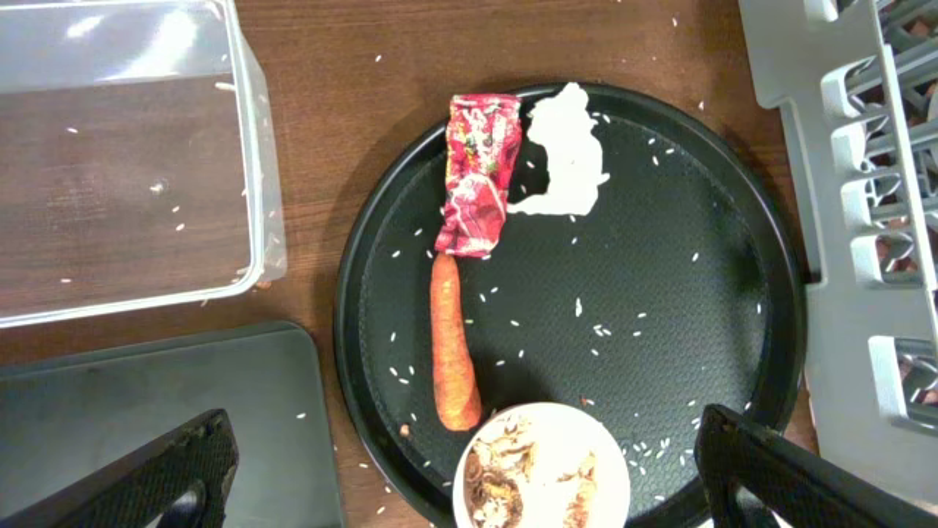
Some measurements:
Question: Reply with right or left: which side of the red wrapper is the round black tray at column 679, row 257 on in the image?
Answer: Right.

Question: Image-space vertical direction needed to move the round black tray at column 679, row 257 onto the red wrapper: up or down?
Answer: Up.

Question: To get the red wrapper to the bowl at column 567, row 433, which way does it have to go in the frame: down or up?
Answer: Down.

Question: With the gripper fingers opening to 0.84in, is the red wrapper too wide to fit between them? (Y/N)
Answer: Y.

